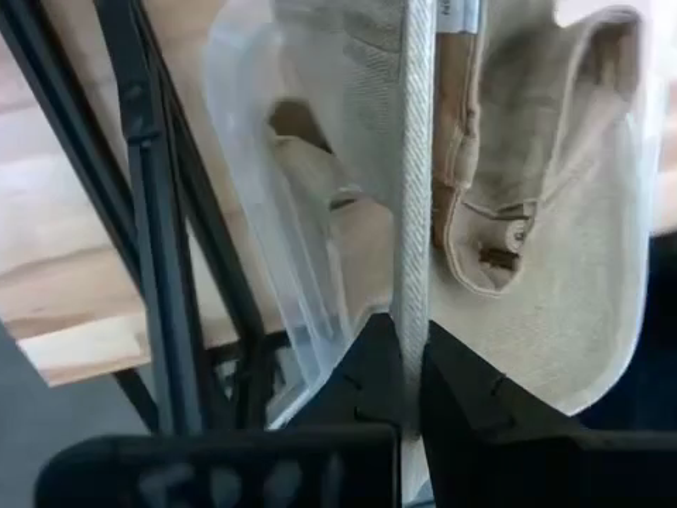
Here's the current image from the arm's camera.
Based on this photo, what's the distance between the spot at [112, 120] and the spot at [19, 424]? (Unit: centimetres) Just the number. 165.0
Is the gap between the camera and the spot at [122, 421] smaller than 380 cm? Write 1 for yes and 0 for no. 1
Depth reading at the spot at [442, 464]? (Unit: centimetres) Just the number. 7.6
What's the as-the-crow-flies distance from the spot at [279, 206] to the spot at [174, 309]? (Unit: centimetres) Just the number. 13.8
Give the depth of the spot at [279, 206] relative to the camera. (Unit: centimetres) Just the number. 35.1
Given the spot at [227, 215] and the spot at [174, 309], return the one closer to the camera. spot at [174, 309]
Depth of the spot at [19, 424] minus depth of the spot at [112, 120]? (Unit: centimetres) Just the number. 123.2
